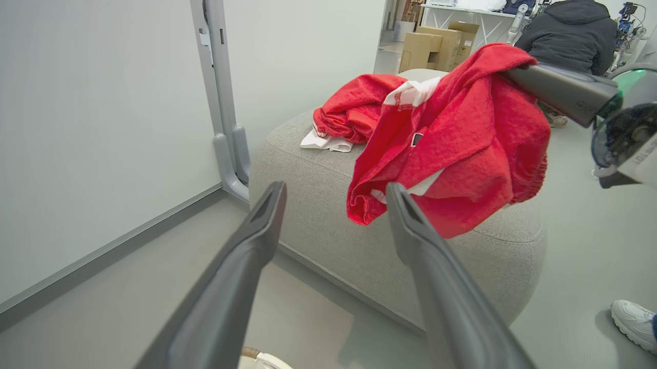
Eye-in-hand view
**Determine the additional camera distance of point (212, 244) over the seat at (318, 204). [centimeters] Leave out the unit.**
25.2

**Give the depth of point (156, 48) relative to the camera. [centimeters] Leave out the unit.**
53.0

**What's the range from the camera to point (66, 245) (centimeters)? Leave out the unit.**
52.6

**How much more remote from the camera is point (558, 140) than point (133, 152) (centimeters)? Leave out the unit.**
104.5

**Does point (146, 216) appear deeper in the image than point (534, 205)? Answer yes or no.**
yes

